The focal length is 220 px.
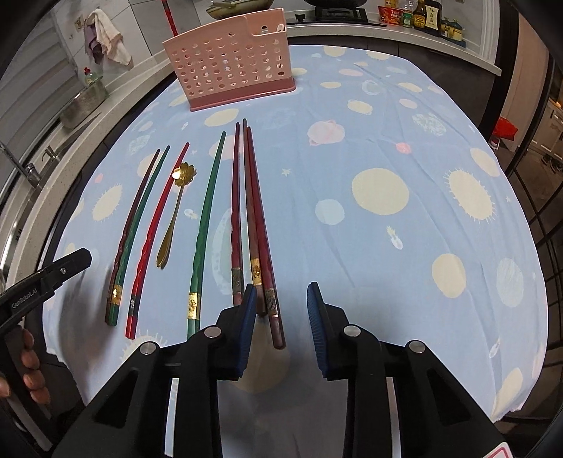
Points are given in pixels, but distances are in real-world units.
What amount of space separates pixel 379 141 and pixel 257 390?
24.7 cm

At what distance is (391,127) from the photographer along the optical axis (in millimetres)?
211

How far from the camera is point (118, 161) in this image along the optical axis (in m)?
0.276

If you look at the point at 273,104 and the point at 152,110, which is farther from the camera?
the point at 152,110

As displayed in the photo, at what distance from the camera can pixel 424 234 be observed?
0.145m

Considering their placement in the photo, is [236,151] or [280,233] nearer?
[280,233]

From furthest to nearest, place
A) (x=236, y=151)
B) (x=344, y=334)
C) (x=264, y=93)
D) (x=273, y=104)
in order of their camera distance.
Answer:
(x=264, y=93) → (x=273, y=104) → (x=236, y=151) → (x=344, y=334)

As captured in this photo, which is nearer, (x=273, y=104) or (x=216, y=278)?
(x=216, y=278)

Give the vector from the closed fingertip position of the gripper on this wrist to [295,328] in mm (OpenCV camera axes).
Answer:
(7, 21, 0)

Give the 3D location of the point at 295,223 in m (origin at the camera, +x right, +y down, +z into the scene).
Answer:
(0.010, -0.011, 0.167)

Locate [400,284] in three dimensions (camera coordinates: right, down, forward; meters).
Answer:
(0.080, 0.032, 0.131)

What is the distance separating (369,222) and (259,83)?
0.889 feet

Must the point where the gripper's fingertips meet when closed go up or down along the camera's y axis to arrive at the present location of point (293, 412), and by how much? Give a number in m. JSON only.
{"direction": "down", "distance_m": 0.070}

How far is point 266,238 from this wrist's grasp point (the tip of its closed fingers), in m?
0.051

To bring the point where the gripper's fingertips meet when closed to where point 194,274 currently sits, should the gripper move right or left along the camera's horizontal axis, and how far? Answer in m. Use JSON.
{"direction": "left", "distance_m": 0.069}

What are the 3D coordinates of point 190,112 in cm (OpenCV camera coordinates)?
(-15.8, -21.2, 30.5)

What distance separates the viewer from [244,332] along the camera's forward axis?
0.268 feet

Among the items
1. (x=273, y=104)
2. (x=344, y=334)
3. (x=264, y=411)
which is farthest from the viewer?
(x=273, y=104)

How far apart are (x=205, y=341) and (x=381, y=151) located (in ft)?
0.710

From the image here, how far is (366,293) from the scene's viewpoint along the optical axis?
0.133 metres

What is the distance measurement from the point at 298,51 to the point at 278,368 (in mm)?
598

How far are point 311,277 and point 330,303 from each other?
2.2 centimetres

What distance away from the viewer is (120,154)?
0.287 metres

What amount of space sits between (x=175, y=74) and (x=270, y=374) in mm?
859

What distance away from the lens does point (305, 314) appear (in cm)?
13.3

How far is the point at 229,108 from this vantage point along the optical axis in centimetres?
28.5

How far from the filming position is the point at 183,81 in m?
0.259
